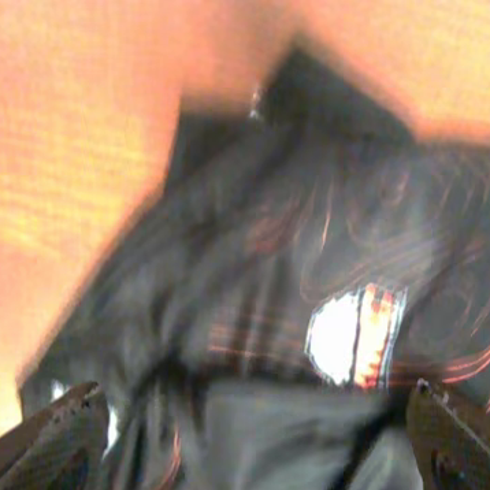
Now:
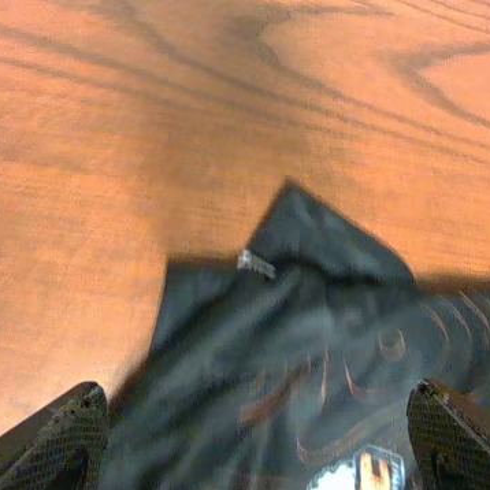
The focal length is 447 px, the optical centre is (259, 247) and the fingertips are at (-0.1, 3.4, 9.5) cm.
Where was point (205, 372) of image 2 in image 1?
[214, 206]
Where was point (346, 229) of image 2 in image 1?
[348, 88]
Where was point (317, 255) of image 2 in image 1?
[320, 108]
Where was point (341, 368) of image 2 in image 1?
[342, 213]
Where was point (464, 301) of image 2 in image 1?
[465, 161]
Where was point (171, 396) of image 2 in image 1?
[184, 224]
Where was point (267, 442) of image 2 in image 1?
[272, 273]
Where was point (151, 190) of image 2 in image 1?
[167, 32]
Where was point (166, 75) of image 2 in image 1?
out of view
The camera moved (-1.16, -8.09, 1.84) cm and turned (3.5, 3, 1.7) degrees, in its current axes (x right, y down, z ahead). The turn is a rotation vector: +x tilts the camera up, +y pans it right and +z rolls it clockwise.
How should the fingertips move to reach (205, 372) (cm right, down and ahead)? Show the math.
Same point in image 1: (214, 206)
Lens distortion: small
Without the rotation = (214, 206) rotated by (-3.5, -3, -1.7) degrees = (190, 235)
Disparity in y = 235 - 372 = -137 px
Pixels from centre = 235 - 247 = -12 px
Depth = (focal length * move down - pixels from centre * move ahead) / disparity = (447 * (-8.09) - (-12) * 1.84) / (-137) = (-3616.23 - (-22.08)) / (-137) = -3594.15 / (-137) = 26.2 cm
Right of the camera = (x - centre x) * depth / focal length = (205 - 259) * 26.2 / 447 = -3.2 cm
Down from the camera = (y - centre y) * depth / focal length = (372 - 247) * 26.2 / 447 = 7.3 cm
Offset = (right, down, depth) - fingertips = (-3.2, 7.3, 26.2) - (-0.1, 3.4, 9.5) = (-3.1, 3.9, 16.7) cm
Between the fingers? no
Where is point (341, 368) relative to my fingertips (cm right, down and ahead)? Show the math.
Same point in image 1: (342, 213)
Lens distortion: small
Without the rotation = (342, 213) rotated by (-3.5, -3, -1.7) degrees = (317, 238)
Disparity in y = 238 - 368 = -130 px
Pixels from centre = 238 - 247 = -9 px
Depth = (focal length * move down - pixels from centre * move ahead) / disparity = (447 * (-8.09) - (-9) * 1.84) / (-130) = (-3616.23 - (-16.56)) / (-130) = -3599.67 / (-130) = 27.7 cm
Right of the camera = (x - centre x) * depth / focal length = (341 - 259) * 27.7 / 447 = 5.1 cm
Down from the camera = (y - centre y) * depth / focal length = (368 - 247) * 27.7 / 447 = 7.5 cm
Offset = (right, down, depth) - fingertips = (5.1, 7.5, 27.7) - (-0.1, 3.4, 9.5) = (5.2, 4.1, 18.2) cm
Between the fingers? no
